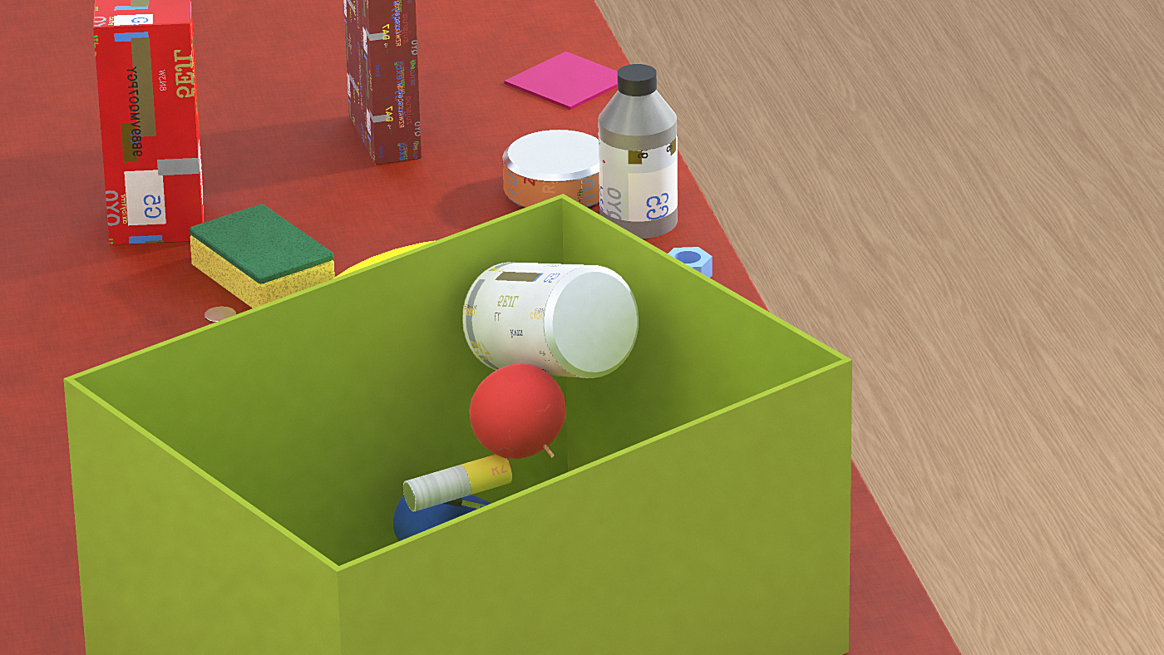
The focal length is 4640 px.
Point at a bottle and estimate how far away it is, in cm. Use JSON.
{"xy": [638, 155], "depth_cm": 352.7}
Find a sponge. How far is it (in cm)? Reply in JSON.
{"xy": [259, 255], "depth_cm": 347.8}
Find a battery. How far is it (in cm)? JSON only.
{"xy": [456, 482], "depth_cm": 303.9}
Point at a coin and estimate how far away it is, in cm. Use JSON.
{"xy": [219, 313], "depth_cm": 346.3}
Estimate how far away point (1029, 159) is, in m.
5.27
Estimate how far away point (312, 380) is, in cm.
306.3
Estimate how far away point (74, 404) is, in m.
2.94
